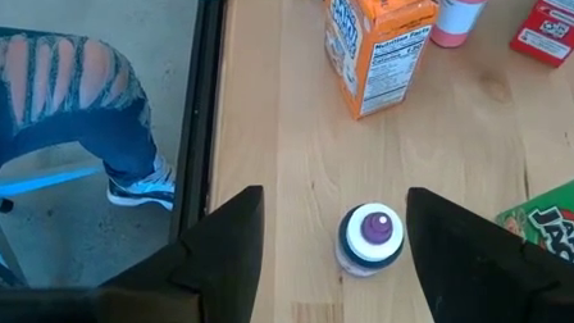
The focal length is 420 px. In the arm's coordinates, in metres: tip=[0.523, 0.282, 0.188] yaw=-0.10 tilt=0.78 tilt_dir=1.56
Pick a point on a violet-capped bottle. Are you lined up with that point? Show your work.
Violet-capped bottle: pixel (373, 232)
Where the gripper would land if lowered straight down: (340, 272)
Error right in the picture ≈ 0.016 m
Error up in the picture ≈ 0.010 m
Picture right, in the arm's axes = (cos(yaw), sin(yaw)) = (cos(-0.10), sin(-0.10)) = (0.995, -0.100)
Picture up, in the arm's axes = (-sin(yaw), cos(yaw)) = (0.100, 0.995)
Move = error right × picture right + error up × picture up = 0.016 × (0.995, -0.100) + 0.010 × (0.100, 0.995) = (0.017, 0.008) m
Goal = tip + move = (0.523, 0.282) + (0.017, 0.008) = (0.540, 0.290) m
Distance to move = √(0.017² + 0.008²) = 0.019 m
Lined up (within 0.02 m)? 0.019 < 0.02, so yes
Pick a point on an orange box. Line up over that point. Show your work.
Orange box: pixel (377, 16)
Where the gripper would land if lowered straight down: (340, 272)
Error right in the picture ≈ 0.023 m
Error up in the picture ≈ 0.118 m
Picture right, in the arm's axes = (cos(yaw), sin(yaw)) = (cos(-0.10), sin(-0.10)) = (0.995, -0.100)
Picture up, in the arm's axes = (-sin(yaw), cos(yaw)) = (0.100, 0.995)
Move = error right × picture right + error up × picture up = 0.023 × (0.995, -0.100) + 0.118 × (0.100, 0.995) = (0.035, 0.115) m
Goal = tip + move = (0.523, 0.282) + (0.035, 0.115) = (0.558, 0.397) m
Distance to move = √(0.035² + 0.115²) = 0.120 m
Lined up before moving (within 0.02 m)? 0.120 ≥ 0.02, so no
